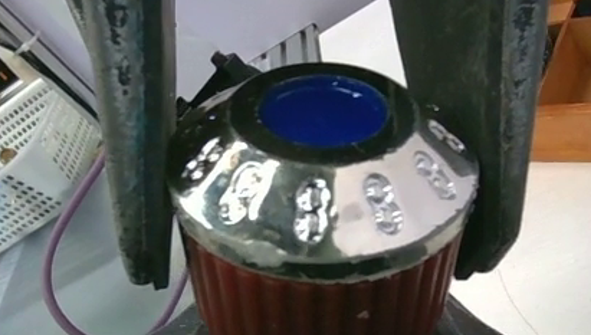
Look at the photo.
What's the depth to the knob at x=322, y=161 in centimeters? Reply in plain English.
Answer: Roughly 7.7 cm from the viewpoint.
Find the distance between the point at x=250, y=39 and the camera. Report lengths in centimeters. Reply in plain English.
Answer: Depth: 80.0 cm.
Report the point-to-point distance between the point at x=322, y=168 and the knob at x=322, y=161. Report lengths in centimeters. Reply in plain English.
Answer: Best guess: 0.1 cm.
